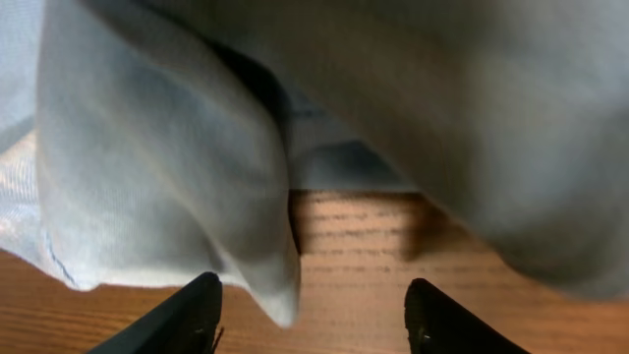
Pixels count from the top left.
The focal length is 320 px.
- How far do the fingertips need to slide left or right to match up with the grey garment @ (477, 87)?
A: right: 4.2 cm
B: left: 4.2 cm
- A: right: 4.2 cm
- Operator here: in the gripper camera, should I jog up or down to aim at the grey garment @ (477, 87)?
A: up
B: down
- A: up
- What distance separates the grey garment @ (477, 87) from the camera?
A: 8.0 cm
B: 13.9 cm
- A: 8.0 cm
